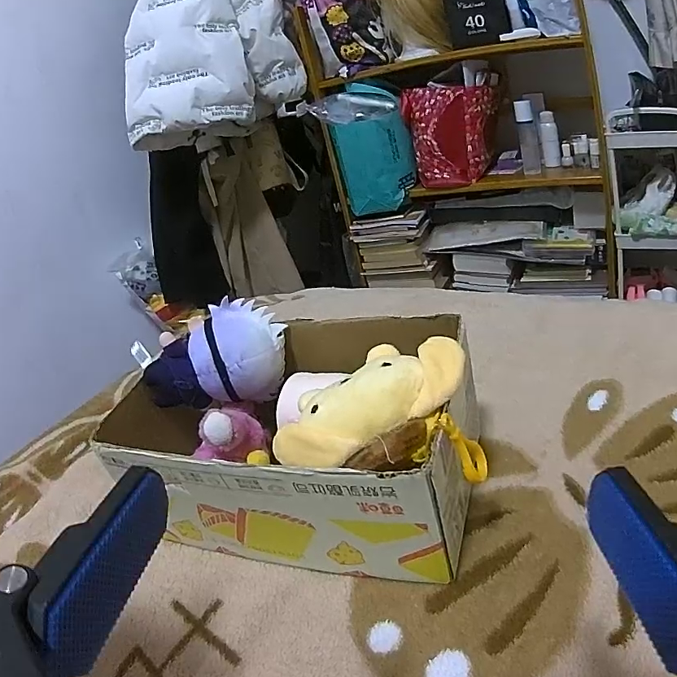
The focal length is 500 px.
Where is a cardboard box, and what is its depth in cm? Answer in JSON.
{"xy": [395, 526], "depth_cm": 25.5}
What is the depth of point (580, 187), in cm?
110.0
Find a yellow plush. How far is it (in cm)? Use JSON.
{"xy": [395, 390], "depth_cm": 26.6}
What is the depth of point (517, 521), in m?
0.31
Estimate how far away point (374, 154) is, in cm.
116.1
